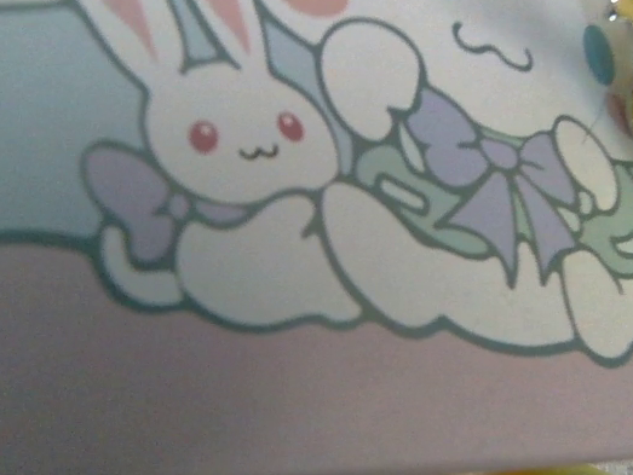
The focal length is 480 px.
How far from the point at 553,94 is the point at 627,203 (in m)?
0.01

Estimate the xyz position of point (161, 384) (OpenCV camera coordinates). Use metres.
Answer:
(-0.013, 0.012, 0.039)

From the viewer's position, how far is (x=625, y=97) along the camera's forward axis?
55mm

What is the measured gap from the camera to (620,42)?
0.187 feet

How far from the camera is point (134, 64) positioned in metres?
0.04

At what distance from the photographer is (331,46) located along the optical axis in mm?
48

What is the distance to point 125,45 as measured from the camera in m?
0.04

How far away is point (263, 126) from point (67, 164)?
1.7cm

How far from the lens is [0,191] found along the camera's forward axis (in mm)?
38

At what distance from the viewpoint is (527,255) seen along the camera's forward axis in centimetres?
4.9

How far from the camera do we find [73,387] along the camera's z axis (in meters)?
0.04

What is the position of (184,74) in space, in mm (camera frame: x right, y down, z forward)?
(-12, -15, 44)

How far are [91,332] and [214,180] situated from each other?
0.02 metres

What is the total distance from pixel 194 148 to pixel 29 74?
1.4cm

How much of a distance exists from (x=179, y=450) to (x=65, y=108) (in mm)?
30

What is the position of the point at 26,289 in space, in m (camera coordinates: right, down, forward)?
(-0.023, 0.004, 0.038)

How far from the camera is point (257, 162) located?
4.4 centimetres
